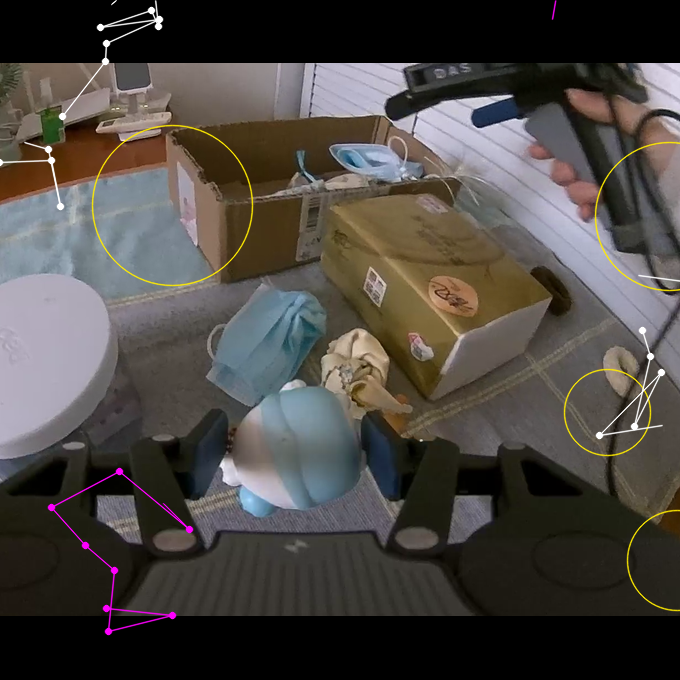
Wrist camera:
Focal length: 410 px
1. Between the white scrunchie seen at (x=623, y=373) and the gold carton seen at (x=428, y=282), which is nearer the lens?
the gold carton
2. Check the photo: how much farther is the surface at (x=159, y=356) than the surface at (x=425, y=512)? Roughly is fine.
0.16 m
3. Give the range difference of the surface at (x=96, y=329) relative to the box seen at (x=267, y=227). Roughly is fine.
-0.11 m
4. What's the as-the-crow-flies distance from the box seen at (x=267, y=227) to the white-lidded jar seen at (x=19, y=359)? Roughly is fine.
0.18 m
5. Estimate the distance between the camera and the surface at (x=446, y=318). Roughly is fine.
0.21 m
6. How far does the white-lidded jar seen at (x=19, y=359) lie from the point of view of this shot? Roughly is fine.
0.13 m
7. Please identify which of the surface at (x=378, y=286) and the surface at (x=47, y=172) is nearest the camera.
the surface at (x=378, y=286)
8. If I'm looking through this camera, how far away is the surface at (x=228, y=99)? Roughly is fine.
0.84 m
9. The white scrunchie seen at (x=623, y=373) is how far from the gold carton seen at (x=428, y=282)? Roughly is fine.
0.20 m
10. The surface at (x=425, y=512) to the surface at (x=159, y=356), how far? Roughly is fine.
0.21 m
